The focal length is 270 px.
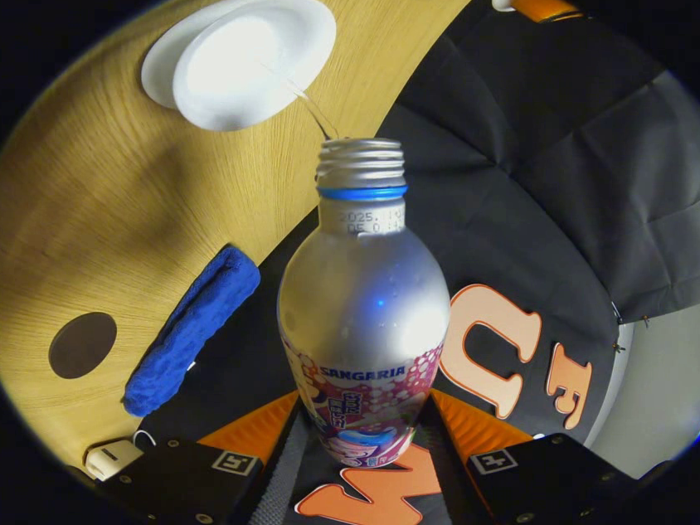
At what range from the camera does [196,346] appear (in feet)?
1.08

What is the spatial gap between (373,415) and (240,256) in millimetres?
310

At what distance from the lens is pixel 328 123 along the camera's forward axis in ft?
0.97

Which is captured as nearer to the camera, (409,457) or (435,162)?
(409,457)

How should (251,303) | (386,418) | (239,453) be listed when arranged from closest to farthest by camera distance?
(239,453), (386,418), (251,303)

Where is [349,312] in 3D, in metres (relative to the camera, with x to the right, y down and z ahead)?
(0.000, 0.015, 0.069)

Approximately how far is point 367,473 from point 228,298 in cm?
40.6

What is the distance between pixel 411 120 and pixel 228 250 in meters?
0.51

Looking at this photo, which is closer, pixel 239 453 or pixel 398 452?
pixel 239 453

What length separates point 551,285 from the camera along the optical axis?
22.08 inches

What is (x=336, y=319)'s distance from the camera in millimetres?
69

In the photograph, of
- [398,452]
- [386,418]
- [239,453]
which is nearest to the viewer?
[239,453]

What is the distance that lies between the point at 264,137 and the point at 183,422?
51.6cm

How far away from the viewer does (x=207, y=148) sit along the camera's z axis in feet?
0.58

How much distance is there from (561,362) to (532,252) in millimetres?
363

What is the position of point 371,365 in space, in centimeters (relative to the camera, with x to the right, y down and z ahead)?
(0.6, 3.3, 7.0)

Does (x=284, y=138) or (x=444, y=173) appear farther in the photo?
(x=444, y=173)

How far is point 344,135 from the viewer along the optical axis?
35.5cm

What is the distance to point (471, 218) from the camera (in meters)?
0.55

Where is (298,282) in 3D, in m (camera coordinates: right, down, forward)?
(-0.015, 0.007, 0.078)

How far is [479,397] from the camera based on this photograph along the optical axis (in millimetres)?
413

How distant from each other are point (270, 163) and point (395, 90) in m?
0.26

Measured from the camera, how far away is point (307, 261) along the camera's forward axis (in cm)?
7.8
